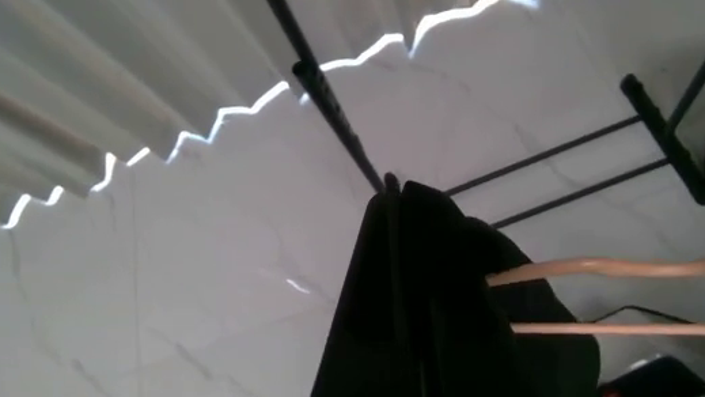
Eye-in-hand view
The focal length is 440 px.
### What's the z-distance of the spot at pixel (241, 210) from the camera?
4.7 feet

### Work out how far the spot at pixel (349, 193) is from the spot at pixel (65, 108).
2.9 feet

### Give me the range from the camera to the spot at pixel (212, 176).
4.9 feet

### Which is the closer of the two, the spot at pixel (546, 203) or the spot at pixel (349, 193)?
The spot at pixel (546, 203)

